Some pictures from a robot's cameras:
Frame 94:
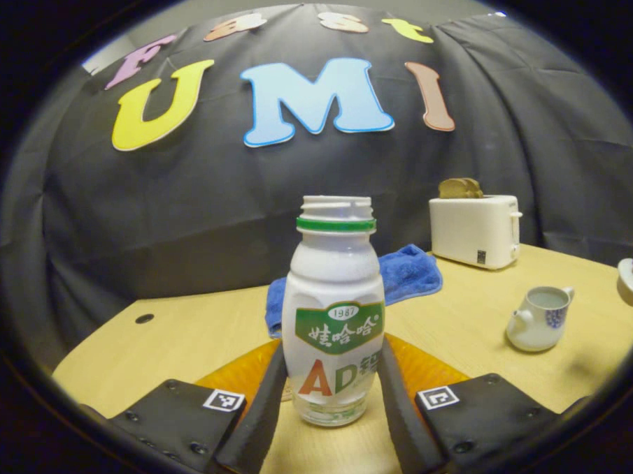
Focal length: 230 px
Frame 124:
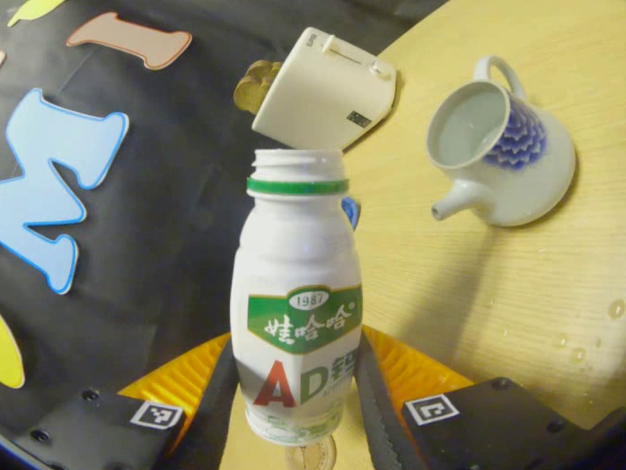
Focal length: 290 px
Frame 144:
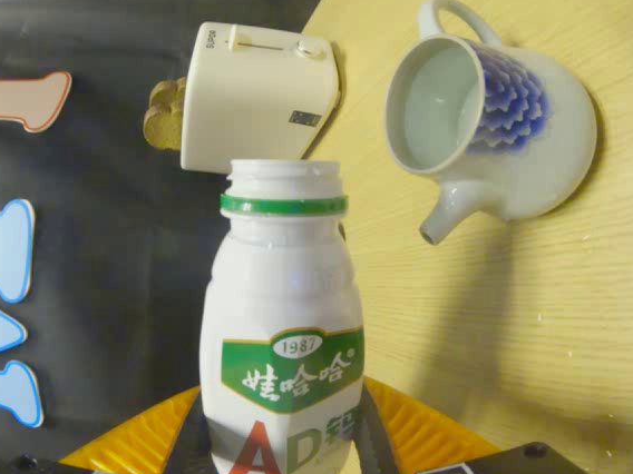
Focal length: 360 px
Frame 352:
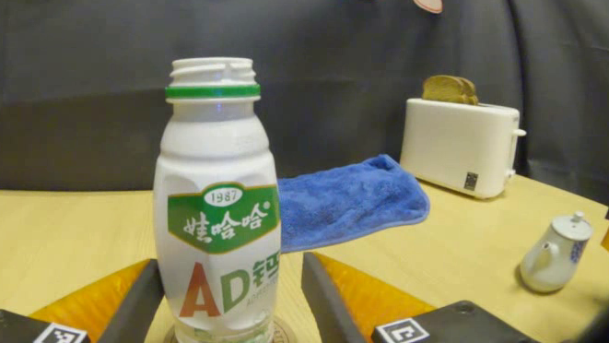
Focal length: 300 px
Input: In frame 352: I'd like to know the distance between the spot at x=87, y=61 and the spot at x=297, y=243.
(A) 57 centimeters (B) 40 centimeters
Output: (B)
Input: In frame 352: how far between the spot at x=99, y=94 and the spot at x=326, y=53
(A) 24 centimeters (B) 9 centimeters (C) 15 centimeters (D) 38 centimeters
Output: (D)
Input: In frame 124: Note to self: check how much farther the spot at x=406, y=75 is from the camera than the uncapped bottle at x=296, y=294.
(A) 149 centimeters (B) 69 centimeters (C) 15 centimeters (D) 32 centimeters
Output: (D)
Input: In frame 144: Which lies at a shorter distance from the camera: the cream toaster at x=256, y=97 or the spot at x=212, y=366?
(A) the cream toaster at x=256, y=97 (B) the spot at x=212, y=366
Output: (B)
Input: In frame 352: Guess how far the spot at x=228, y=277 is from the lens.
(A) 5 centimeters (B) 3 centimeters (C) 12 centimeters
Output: (C)
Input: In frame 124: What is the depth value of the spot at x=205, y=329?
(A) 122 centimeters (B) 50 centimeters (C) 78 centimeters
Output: (B)
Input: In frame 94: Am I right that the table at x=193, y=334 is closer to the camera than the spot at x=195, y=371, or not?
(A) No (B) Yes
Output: (A)
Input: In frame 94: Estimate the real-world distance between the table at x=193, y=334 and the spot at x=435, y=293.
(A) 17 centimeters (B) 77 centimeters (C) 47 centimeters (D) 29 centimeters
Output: (C)
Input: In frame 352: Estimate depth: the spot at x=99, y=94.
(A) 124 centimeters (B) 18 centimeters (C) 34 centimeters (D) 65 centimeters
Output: (C)
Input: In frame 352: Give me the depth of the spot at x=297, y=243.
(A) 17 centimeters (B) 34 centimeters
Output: (B)
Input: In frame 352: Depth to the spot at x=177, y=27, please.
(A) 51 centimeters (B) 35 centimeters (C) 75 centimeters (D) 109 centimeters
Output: (B)
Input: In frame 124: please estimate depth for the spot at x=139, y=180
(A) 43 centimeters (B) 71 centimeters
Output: (A)
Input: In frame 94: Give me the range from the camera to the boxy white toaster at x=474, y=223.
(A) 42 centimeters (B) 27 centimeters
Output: (A)
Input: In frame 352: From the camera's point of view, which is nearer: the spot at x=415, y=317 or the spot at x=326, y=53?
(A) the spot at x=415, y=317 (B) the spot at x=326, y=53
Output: (A)
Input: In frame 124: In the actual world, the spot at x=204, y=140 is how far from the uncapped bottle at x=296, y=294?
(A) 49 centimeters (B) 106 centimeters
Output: (A)
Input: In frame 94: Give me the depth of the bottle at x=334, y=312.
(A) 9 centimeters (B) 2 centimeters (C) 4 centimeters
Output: (A)
